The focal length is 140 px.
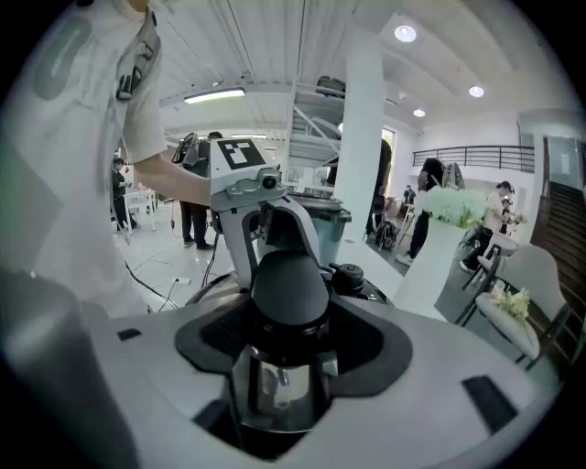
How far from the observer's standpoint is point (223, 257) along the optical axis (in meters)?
1.740

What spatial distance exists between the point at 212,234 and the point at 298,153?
2.038m

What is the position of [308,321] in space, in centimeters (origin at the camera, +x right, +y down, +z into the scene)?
(0.9, 5.3, 7.1)

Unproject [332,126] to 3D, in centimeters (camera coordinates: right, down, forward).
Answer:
(38.2, -96.3, 110.0)

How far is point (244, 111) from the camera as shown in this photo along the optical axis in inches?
112.13

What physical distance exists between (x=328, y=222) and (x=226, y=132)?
533.6cm

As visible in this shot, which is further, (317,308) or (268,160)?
(268,160)

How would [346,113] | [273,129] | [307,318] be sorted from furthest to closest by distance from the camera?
[273,129] → [346,113] → [307,318]

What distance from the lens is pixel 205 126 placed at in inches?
136.30

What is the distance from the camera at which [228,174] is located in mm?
149

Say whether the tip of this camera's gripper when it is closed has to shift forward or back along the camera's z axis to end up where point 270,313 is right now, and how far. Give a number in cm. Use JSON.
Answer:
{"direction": "back", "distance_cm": 3.4}

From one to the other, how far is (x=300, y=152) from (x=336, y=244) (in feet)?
5.275

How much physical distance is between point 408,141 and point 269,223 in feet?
25.893

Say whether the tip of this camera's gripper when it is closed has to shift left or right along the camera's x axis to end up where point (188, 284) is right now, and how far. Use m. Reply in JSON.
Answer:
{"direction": "left", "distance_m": 1.062}

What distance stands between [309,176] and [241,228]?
559.0cm

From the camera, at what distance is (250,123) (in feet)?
11.611

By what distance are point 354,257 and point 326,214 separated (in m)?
0.332

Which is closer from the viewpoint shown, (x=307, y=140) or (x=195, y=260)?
(x=307, y=140)

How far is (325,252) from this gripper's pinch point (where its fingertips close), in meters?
0.239

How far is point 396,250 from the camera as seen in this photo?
188.3 cm

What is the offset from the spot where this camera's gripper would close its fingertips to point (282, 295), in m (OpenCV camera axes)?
(0.001, -0.010, -0.021)

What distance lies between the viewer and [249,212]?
16.2 cm

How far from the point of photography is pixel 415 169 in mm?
4753

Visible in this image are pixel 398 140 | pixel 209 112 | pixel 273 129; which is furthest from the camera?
pixel 398 140

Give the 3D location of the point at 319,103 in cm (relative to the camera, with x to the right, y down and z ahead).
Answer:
(26.2, -121.7, 105.8)

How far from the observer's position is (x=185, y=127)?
3.353 metres

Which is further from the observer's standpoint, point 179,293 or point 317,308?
point 179,293
